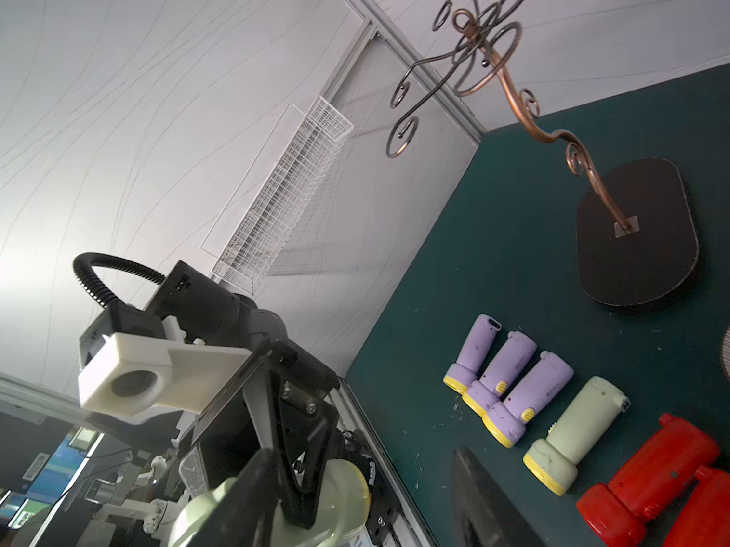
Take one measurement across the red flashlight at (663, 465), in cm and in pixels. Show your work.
Real size ≈ 11.9 cm
Edges: (597, 533), (699, 429)
Size in the image = √((699 - 597)² + (533 - 429)²) = 146 px
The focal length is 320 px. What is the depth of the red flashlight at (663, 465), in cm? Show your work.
Distance = focal length × real size / size in the image = 320 × 11.9 / 146 = 26.1 cm
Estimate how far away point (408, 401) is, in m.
0.60
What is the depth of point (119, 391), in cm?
16.4
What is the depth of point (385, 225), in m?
0.83
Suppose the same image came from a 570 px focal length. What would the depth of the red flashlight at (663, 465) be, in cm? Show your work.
Distance = focal length × real size / size in the image = 570 × 11.9 / 146 = 46.5 cm
